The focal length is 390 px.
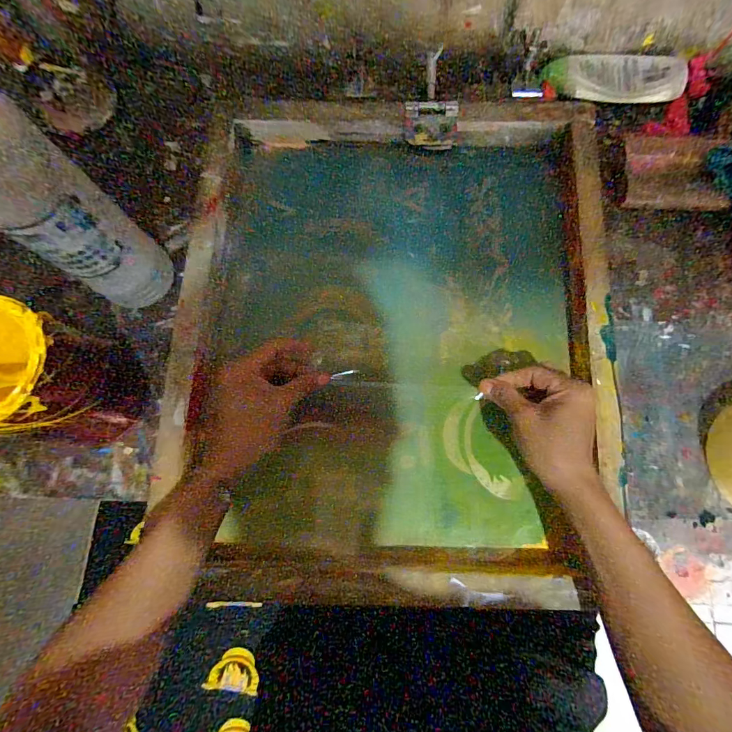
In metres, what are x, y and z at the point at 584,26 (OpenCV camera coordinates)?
(0.271, -0.412, 0.485)

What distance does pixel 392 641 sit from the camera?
0.368 meters

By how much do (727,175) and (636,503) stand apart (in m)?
0.383

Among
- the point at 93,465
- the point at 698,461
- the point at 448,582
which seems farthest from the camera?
the point at 93,465

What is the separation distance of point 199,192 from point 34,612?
0.448 meters

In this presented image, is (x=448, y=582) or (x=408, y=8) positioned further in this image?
(x=408, y=8)

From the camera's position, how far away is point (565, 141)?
0.456 metres

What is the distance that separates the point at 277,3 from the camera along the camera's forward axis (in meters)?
0.510

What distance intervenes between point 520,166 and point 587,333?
220 millimetres

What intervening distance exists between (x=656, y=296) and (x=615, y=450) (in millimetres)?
200

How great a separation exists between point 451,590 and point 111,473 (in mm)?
371

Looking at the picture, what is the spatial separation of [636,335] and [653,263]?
0.091 meters

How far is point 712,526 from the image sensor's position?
1.191 ft

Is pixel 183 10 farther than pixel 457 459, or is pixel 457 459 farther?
pixel 183 10

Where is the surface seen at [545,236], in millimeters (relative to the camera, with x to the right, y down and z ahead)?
(210, -146, 445)

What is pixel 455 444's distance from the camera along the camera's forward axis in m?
0.407

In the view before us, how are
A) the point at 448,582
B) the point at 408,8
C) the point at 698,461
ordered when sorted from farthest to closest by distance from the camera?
the point at 408,8 > the point at 698,461 > the point at 448,582

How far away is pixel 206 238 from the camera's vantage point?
45.9 centimetres

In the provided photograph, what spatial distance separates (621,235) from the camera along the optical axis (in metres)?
0.447

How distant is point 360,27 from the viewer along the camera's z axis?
1.686 feet

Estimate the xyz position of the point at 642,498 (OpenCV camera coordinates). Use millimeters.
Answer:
(290, 140, 379)

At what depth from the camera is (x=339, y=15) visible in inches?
20.02

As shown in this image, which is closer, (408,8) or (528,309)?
(528,309)
